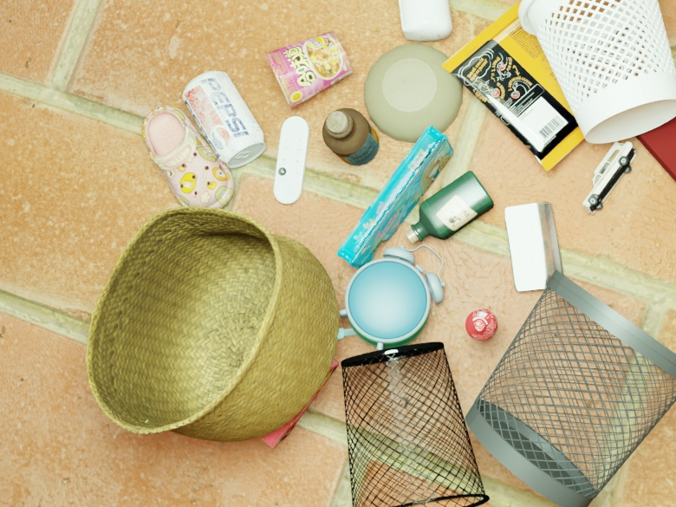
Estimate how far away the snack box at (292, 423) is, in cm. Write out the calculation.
Endpoints: (339, 364), (267, 444)
Physical size: about 15.4 cm
Size in the image = sqrt((339 - 267)^2 + (444 - 364)^2) = 108 px
Focal length: about 800 px
Distance = focal length * physical size / size in the image = 800 * 15.4 / 108 = 114.1 cm
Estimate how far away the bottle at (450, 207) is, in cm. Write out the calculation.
Endpoints: (408, 238), (483, 187)
Physical size: about 13.3 cm
Size in the image = sqrt((483 - 408)^2 + (238 - 187)^2) = 91 px
Distance = focal length * physical size / size in the image = 800 * 13.3 / 91 = 116.9 cm
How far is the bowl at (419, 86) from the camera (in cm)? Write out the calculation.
Endpoints: (413, 43), (413, 142)
Physical size: about 14.8 cm
Size in the image = 142 - 43 = 99 px
Distance = focal length * physical size / size in the image = 800 * 14.8 / 99 = 119.6 cm
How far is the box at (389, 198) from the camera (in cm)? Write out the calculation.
Endpoints: (444, 134), (349, 264)
Physical size: about 23.3 cm
Size in the image = sqrt((444 - 349)^2 + (264 - 134)^2) = 161 px
Distance = focal length * physical size / size in the image = 800 * 23.3 / 161 = 115.8 cm
